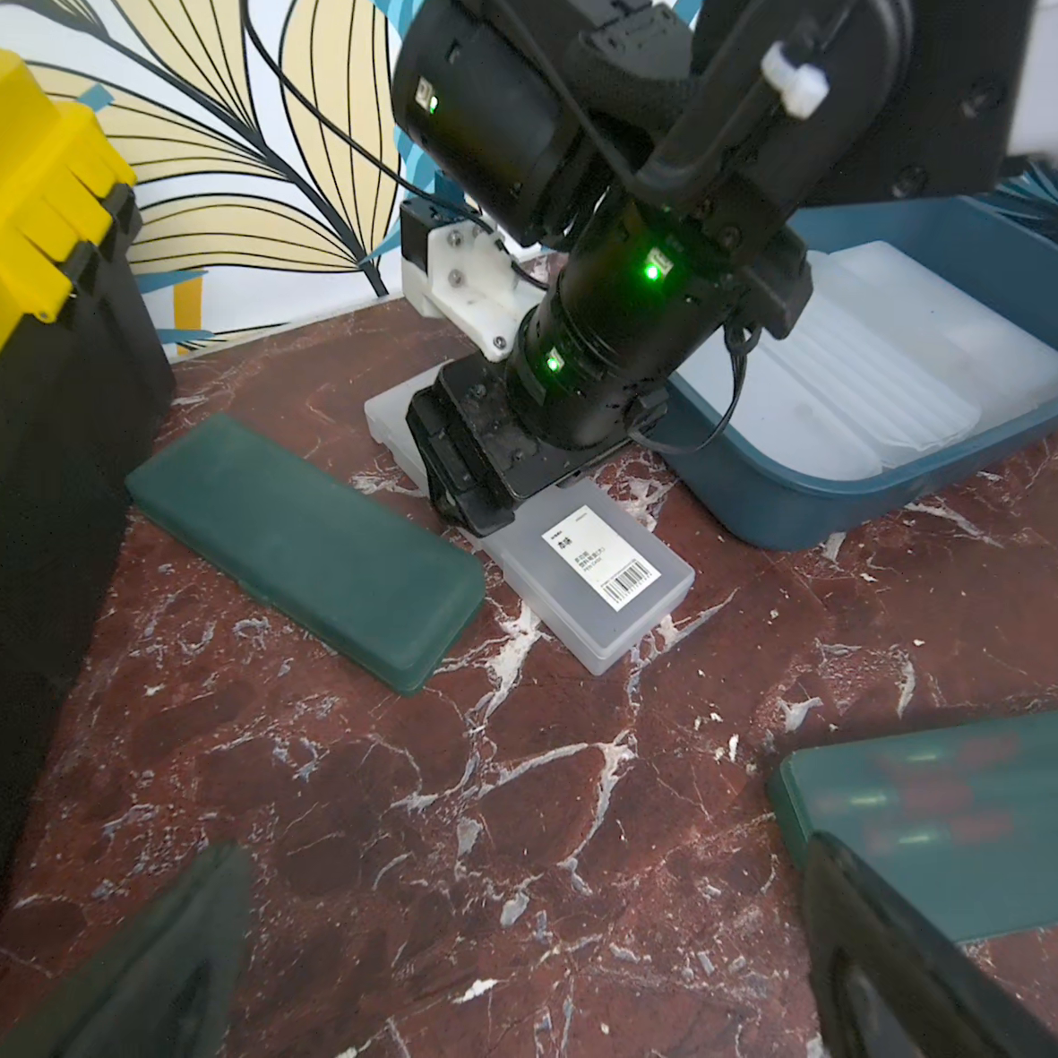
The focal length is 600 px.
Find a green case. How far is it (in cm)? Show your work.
Pixel: (381, 589)
Opposite edges: (265, 602), (342, 483)
Apparent size = sqrt((342 - 265)**2 + (602 - 483)**2) = 142 px
True size ~ 7.1 cm
Depth = focal length * true size / apparent size = 600 * 7.1 / 142 = 30.0 cm
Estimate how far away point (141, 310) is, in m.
0.356
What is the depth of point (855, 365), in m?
0.378
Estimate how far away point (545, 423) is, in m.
0.251
